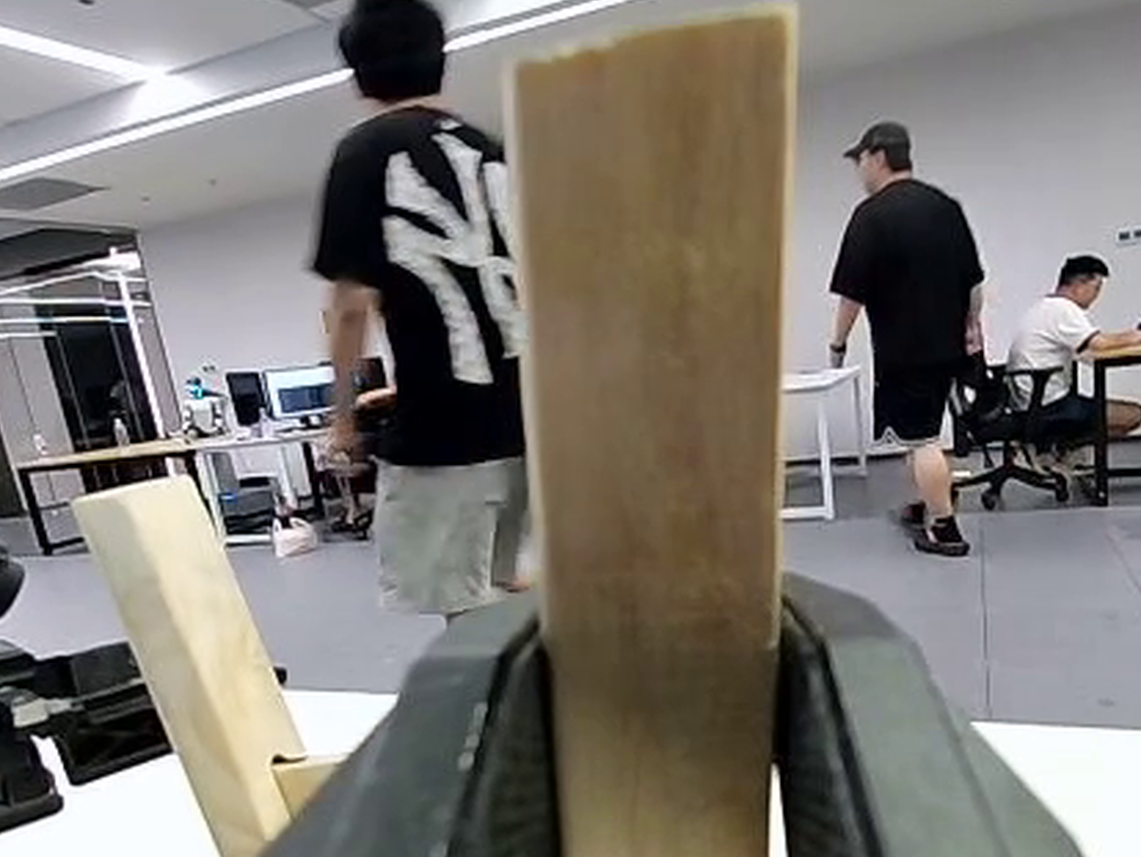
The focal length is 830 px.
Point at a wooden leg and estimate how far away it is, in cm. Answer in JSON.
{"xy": [654, 139], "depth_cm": 7.0}
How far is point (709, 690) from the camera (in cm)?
7.9
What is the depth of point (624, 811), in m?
0.084
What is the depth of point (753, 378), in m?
0.073
